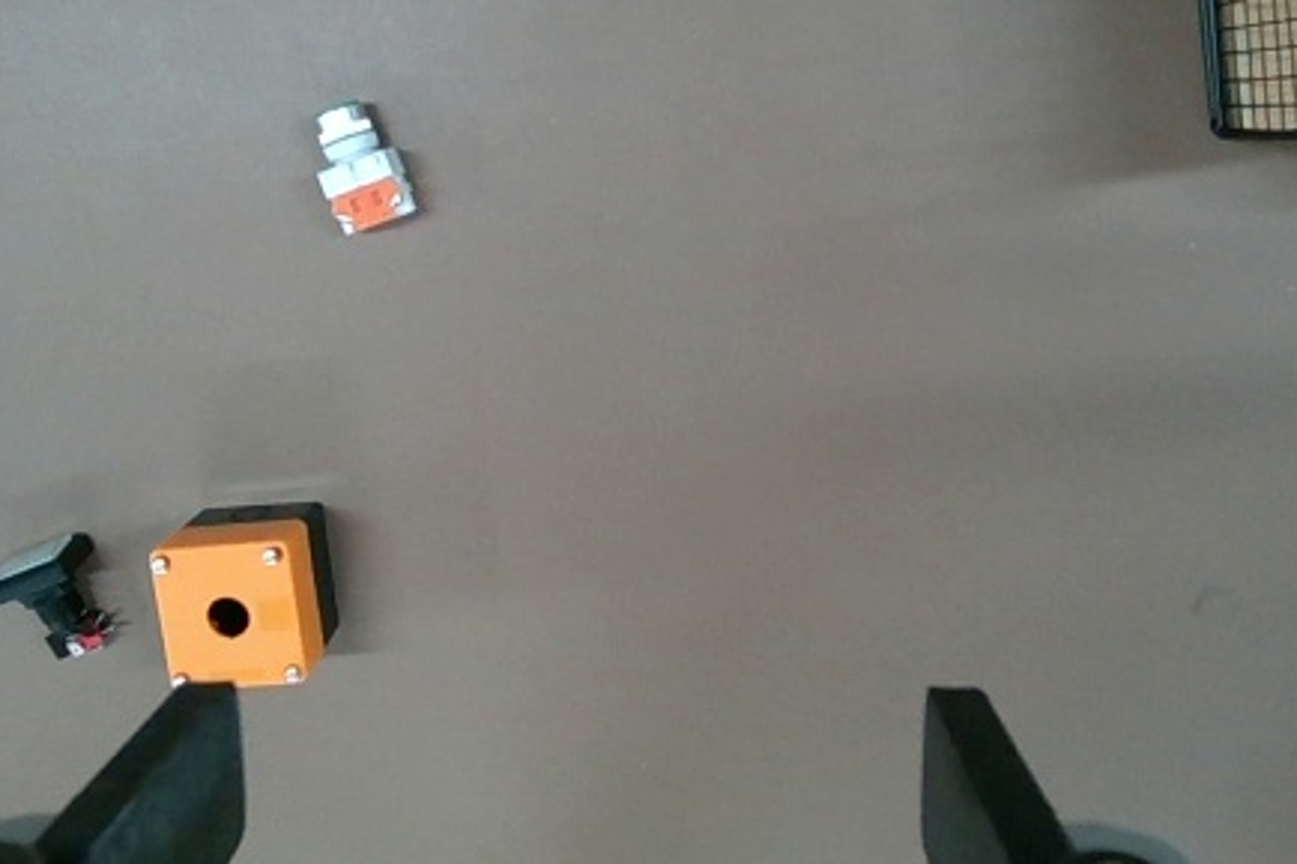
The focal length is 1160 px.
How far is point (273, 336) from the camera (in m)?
0.624
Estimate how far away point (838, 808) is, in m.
0.667
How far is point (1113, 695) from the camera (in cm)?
65.4
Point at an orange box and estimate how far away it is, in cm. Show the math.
Position in the image: (243, 578)
Edge pixels: (156, 604), (332, 589)
Span in the image = √((332 - 156)² + (604 - 589)²) = 177 px
Real span ≈ 8.8 cm
Depth = focal length × real span / span in the image = 1160 × 8.8 / 177 = 57.7 cm
